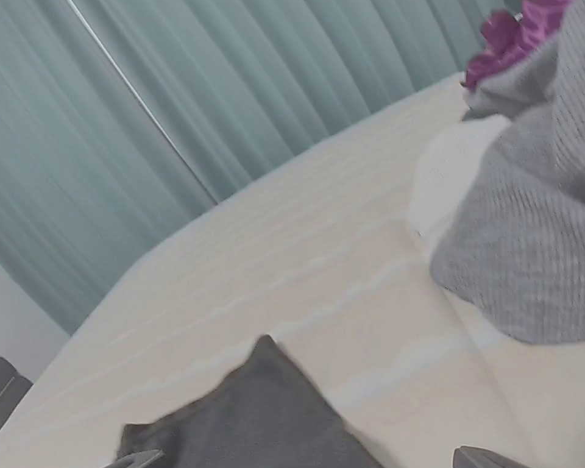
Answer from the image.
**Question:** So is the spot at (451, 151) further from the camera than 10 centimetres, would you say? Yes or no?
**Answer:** yes

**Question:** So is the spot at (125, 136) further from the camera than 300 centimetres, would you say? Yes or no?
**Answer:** no

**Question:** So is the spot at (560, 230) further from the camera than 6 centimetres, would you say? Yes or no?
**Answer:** yes

